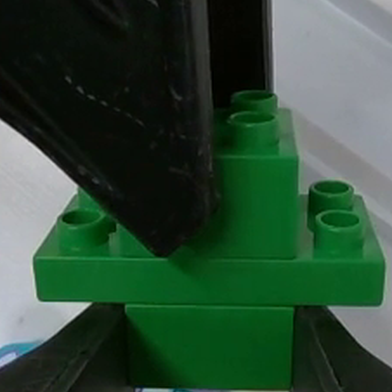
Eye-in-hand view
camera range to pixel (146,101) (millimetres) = 101
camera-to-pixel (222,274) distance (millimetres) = 120
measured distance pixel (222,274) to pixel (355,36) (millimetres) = 259
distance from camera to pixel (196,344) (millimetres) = 125
